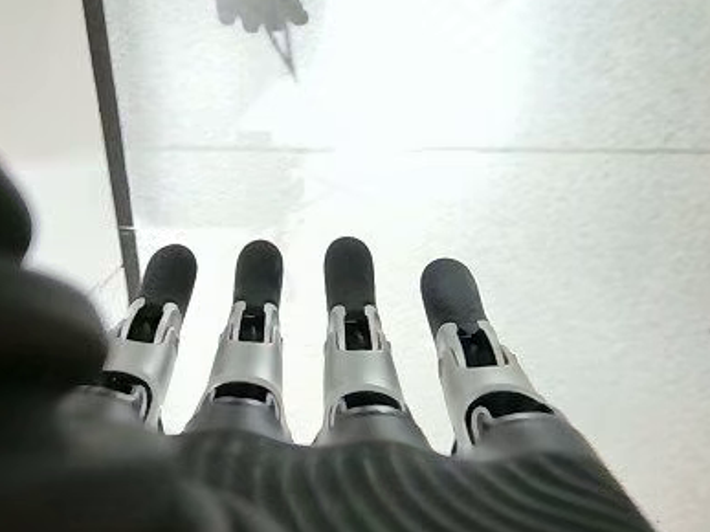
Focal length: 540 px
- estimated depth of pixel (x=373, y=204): 58.0 centimeters
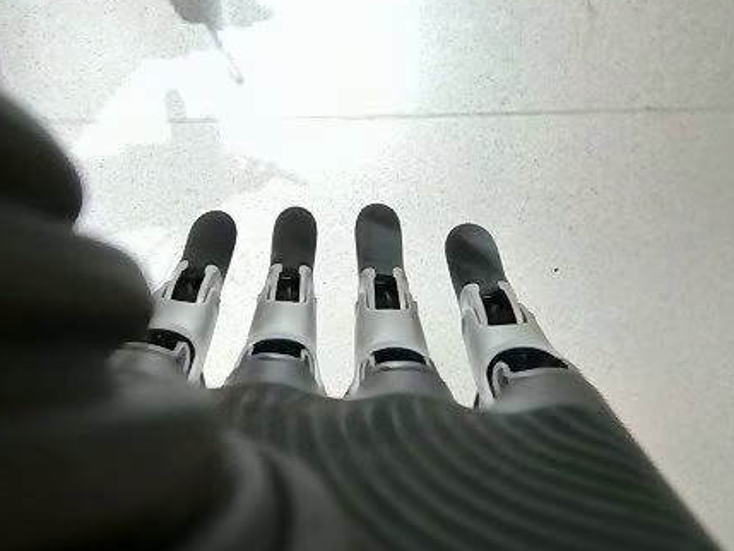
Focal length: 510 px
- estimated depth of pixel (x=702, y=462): 76.1 centimeters
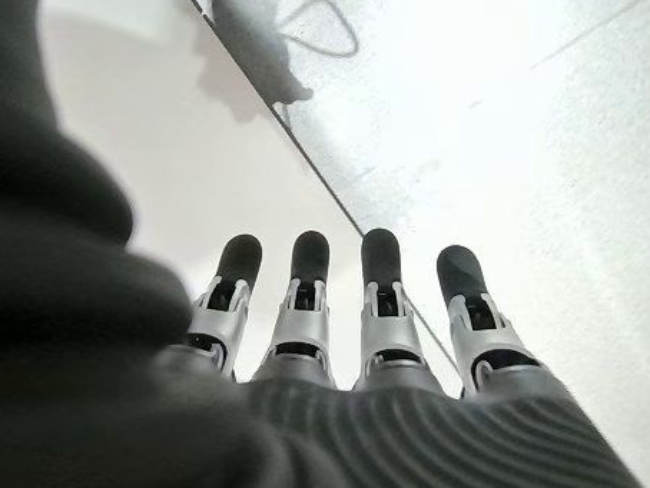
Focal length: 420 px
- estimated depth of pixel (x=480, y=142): 54.7 centimeters
